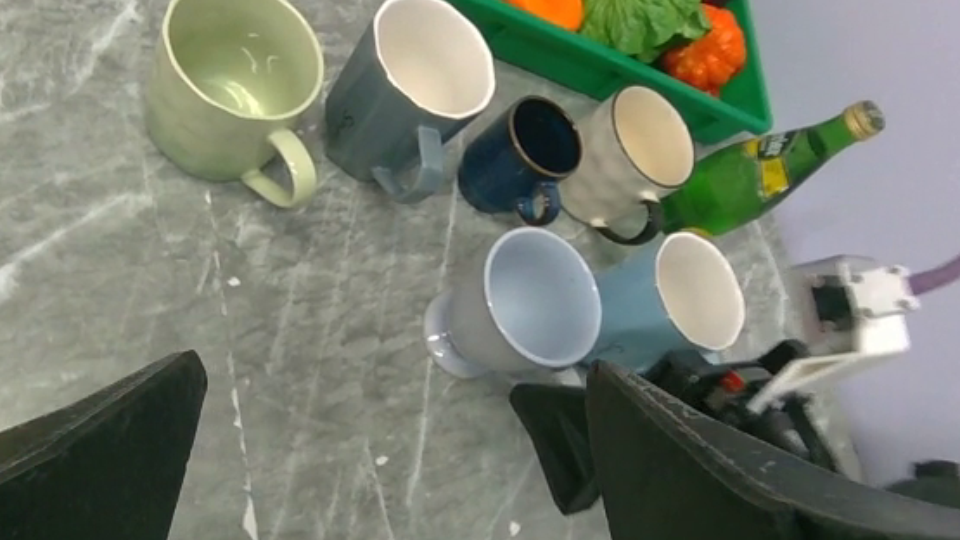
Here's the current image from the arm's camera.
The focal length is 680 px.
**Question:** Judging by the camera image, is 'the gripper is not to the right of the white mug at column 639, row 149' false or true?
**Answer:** true

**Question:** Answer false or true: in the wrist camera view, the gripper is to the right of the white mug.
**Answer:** false

